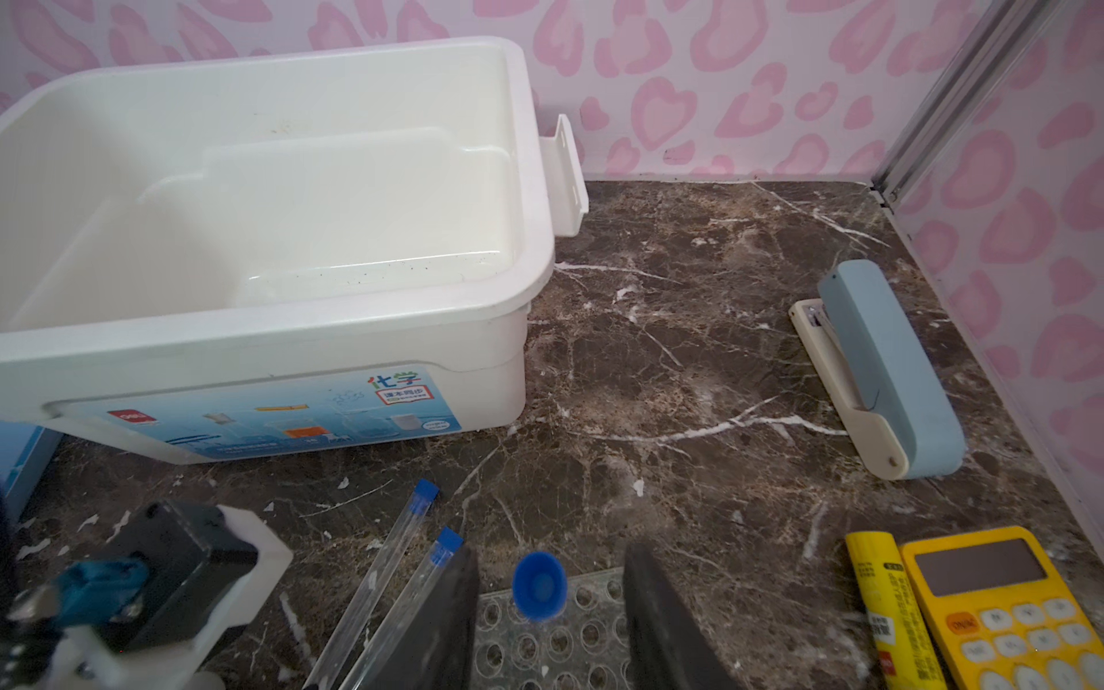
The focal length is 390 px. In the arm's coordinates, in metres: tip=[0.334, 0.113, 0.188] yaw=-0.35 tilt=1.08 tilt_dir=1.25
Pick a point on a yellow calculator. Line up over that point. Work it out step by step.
Yellow calculator: pixel (991, 605)
Where the gripper would land: (547, 576)
Error right in the picture: about 0.252 m
Error up in the picture: about -0.002 m
Picture right, in the arm's axes = (cos(yaw), sin(yaw)) = (cos(-0.35), sin(-0.35)) = (0.939, -0.343)
Picture up, in the arm's axes = (-sin(yaw), cos(yaw)) = (0.343, 0.939)
Move = error right * picture right + error up * picture up = 0.252 * (0.939, -0.343) + (-0.002) * (0.343, 0.939) = (0.236, -0.088) m
New position = tip + move = (0.334, 0.113) + (0.236, -0.088) = (0.570, 0.025) m
Distance to move = sqrt(0.236^2 + (-0.088)^2) = 0.252 m
Lined up to begin with (within 0.02 m)? 0.252 >= 0.02, so no
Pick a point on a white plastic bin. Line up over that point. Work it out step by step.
White plastic bin: pixel (278, 231)
Where the gripper would land: (547, 576)
Error right in the picture: about -0.250 m
Error up in the picture: about 0.274 m
Picture right, in the arm's axes = (cos(yaw), sin(yaw)) = (cos(-0.35), sin(-0.35)) = (0.939, -0.343)
Picture up, in the arm's axes = (-sin(yaw), cos(yaw)) = (0.343, 0.939)
Move = error right * picture right + error up * picture up = -0.250 * (0.939, -0.343) + 0.274 * (0.343, 0.939) = (-0.141, 0.343) m
New position = tip + move = (0.334, 0.113) + (-0.141, 0.343) = (0.193, 0.456) m
Distance to move = sqrt((-0.141)^2 + 0.343^2) = 0.371 m
Lined up to begin with (within 0.02 m)? 0.371 >= 0.02, so no
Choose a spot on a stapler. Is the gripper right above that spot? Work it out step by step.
Stapler: pixel (864, 348)
Where the gripper would land: (547, 576)
Error right in the picture: about 0.225 m
Error up in the picture: about 0.143 m
Picture right, in the arm's axes = (cos(yaw), sin(yaw)) = (cos(-0.35), sin(-0.35)) = (0.939, -0.343)
Picture up, in the arm's axes = (-sin(yaw), cos(yaw)) = (0.343, 0.939)
Move = error right * picture right + error up * picture up = 0.225 * (0.939, -0.343) + 0.143 * (0.343, 0.939) = (0.260, 0.057) m
New position = tip + move = (0.334, 0.113) + (0.260, 0.057) = (0.594, 0.170) m
Distance to move = sqrt(0.260^2 + 0.057^2) = 0.266 m
Lined up (within 0.02 m)? 0.266 >= 0.02, so no
